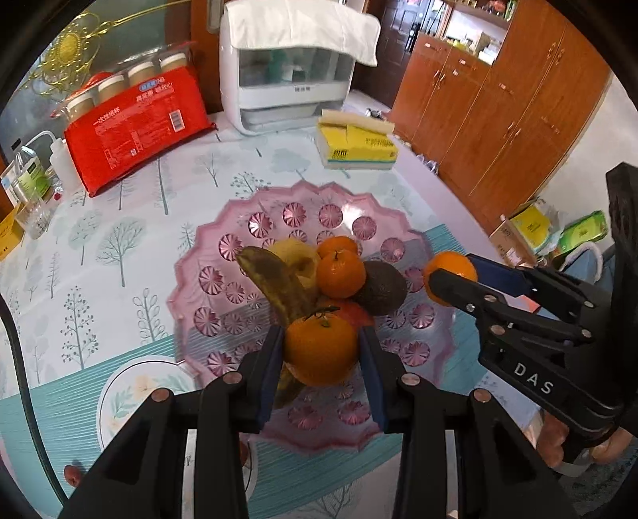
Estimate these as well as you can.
1. State how much farther from the camera the point at 245,186 is than the point at 204,251. Give it in centimetres.
~13.0cm
2. State how much farther from the camera the point at 483,380 is than the point at 205,300. Give it in centimetres.
~3.8cm
3. State how much farther from the camera the point at 472,88 is than the point at 293,232. Give it in centimetres.
~76.8cm
4. From where this photo was taken, how far away is the point at 492,228? Give it in centimetres.
~140.9cm
